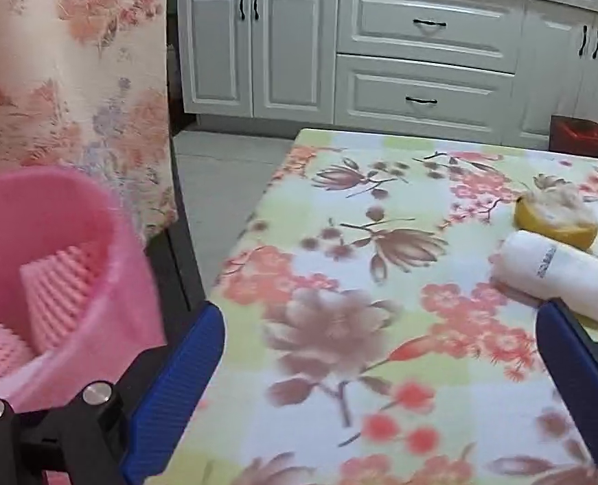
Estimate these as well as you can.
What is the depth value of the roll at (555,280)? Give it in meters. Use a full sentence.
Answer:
The camera sees the roll at (555,280) at a depth of 0.236 m.
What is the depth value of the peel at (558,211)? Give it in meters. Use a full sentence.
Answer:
The camera sees the peel at (558,211) at a depth of 0.285 m.
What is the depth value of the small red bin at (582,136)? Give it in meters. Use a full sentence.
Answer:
The camera sees the small red bin at (582,136) at a depth of 1.278 m.
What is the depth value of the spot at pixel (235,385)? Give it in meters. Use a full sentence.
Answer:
The camera sees the spot at pixel (235,385) at a depth of 0.221 m.
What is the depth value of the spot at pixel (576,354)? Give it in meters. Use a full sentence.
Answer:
The camera sees the spot at pixel (576,354) at a depth of 0.082 m.
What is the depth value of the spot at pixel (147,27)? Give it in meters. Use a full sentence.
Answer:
The camera sees the spot at pixel (147,27) at a depth of 0.521 m.
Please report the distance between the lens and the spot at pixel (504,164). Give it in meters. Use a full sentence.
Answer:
Measured from the camera, the spot at pixel (504,164) is 0.405 m away.
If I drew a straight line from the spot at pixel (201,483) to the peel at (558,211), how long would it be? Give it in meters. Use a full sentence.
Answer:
The straight-line distance between the spot at pixel (201,483) and the peel at (558,211) is 0.306 m.
